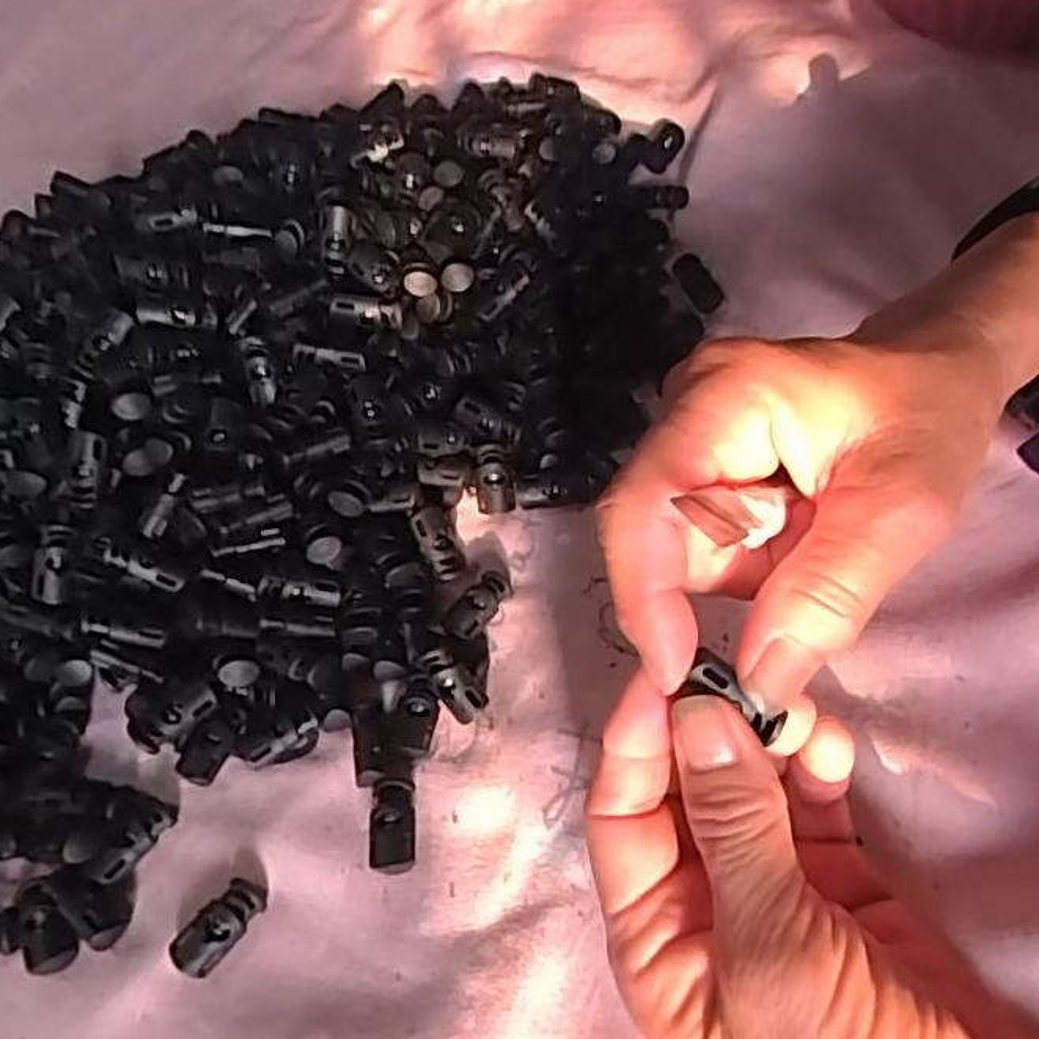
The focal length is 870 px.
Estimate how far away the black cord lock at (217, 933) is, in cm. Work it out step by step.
Edges: (257, 882), (178, 972)
True size ≈ 3.5 cm
Apparent size = sqrt((257 - 178)^2 + (972 - 882)^2) = 120 px
Depth = focal length * true size / apparent size = 870 * 3.5 / 120 = 25.4 cm
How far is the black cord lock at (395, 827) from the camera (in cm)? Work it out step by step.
Edges: (392, 779), (392, 875)
True size ≈ 3.0 cm
Apparent size = 875 - 779 = 96 px
Depth = focal length * true size / apparent size = 870 * 3.0 / 96 = 27.2 cm
